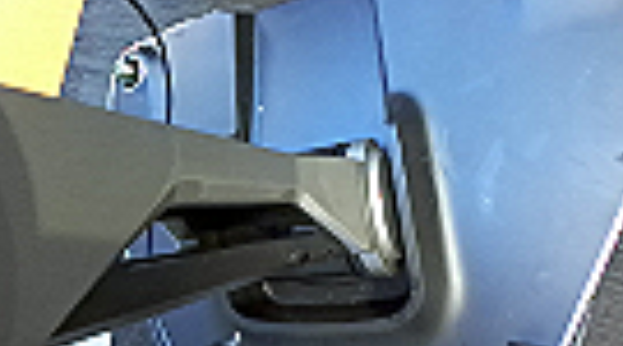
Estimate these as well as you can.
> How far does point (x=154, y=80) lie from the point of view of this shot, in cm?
58.0 centimetres
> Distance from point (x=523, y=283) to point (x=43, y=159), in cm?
37.6 centimetres
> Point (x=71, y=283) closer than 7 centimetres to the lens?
no
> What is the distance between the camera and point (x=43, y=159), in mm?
117 millimetres
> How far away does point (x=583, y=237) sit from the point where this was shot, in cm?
35.0 centimetres
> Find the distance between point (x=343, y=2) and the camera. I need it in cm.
54.1 centimetres
